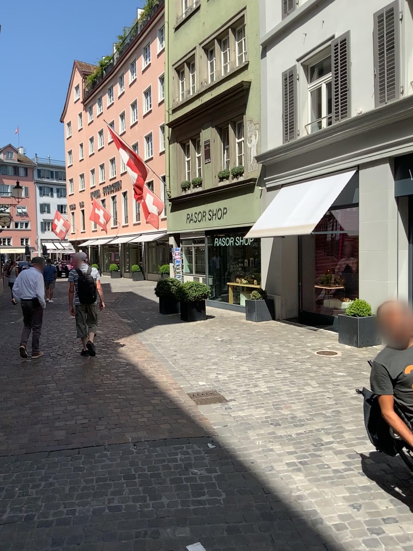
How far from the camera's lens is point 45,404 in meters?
4.88

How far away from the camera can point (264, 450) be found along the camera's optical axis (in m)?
3.81

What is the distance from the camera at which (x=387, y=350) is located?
317cm

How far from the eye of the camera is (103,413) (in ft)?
15.2

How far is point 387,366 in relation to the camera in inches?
122

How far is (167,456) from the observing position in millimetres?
3689

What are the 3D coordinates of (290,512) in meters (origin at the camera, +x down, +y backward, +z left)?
(1.51, -2.90, -0.53)

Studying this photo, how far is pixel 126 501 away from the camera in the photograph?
301 centimetres

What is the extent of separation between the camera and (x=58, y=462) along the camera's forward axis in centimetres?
359

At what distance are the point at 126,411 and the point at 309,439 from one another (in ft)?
6.11

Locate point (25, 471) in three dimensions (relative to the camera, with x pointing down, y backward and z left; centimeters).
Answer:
(149, -346, 137)

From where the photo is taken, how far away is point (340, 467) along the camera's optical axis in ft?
11.4

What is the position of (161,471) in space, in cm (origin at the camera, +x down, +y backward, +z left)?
(148, -343, 34)

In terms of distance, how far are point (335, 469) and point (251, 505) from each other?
833 millimetres
